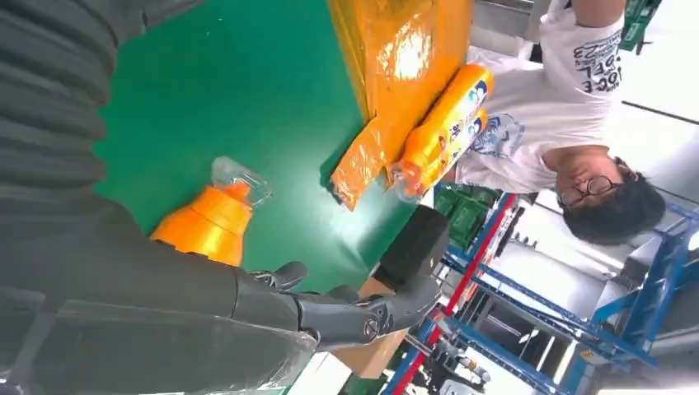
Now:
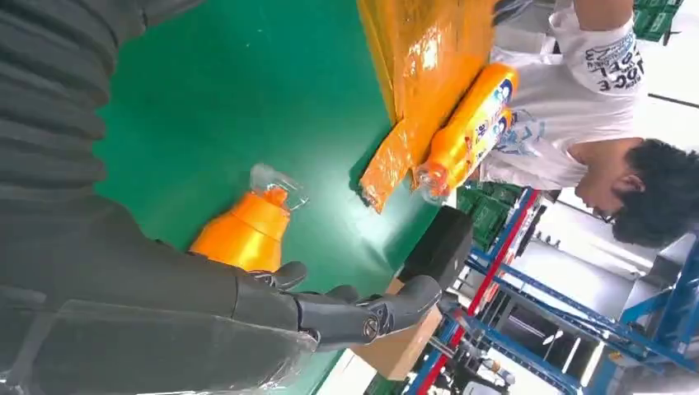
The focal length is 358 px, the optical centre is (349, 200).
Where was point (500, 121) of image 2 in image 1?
[475, 122]
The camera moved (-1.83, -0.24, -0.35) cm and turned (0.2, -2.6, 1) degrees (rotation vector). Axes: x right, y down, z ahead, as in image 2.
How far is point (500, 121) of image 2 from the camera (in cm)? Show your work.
In image 1: (475, 122)
Lens distortion: small
Corrected for the turn = (475, 122) rotated by (-0.2, 2.6, -1) degrees = (492, 120)
Parallax in x = 492 - 500 = -8 px, too small to triangulate
Depth by eye ~ 74.2 cm
